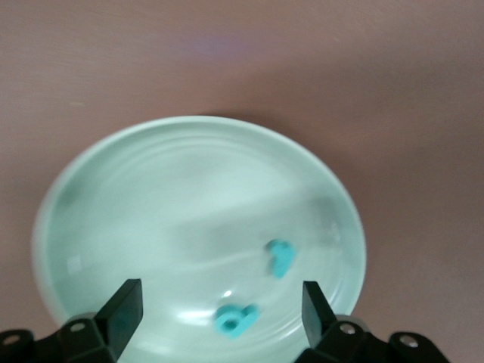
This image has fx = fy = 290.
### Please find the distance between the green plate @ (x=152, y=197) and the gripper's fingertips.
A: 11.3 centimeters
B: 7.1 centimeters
B

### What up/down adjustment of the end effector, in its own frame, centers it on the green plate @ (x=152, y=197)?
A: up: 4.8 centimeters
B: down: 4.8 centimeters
A

